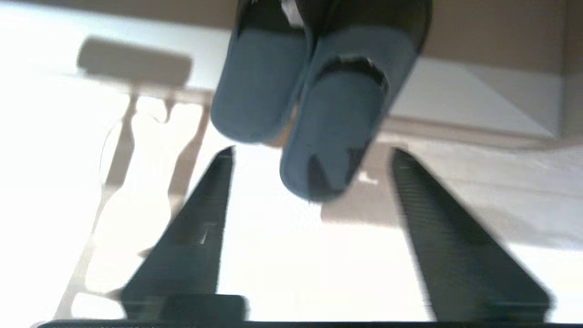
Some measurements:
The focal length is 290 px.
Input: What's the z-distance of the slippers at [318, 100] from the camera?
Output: Roughly 11.5 inches.
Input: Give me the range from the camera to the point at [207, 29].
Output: Somewhere near 12.9 inches.
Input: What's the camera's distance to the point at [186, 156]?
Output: 15.5 inches.
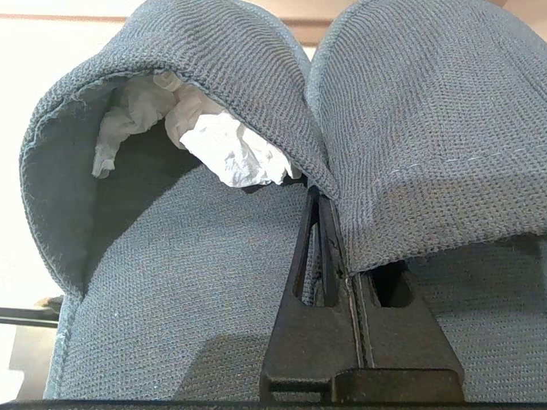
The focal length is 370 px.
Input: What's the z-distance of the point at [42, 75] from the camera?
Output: Roughly 27.4 inches.
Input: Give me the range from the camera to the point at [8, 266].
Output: Somewhere near 25.6 inches.
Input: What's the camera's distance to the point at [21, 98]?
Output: 27.3 inches.
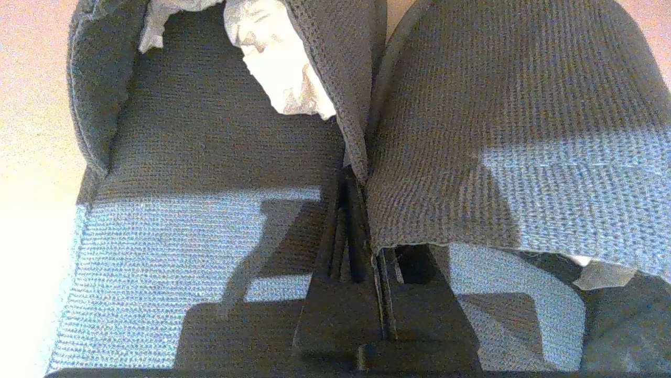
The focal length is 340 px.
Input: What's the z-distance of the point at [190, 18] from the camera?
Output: Roughly 5.5 inches.
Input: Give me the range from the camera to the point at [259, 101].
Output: Somewhere near 5.5 inches.
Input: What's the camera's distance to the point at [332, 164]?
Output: 5.3 inches.
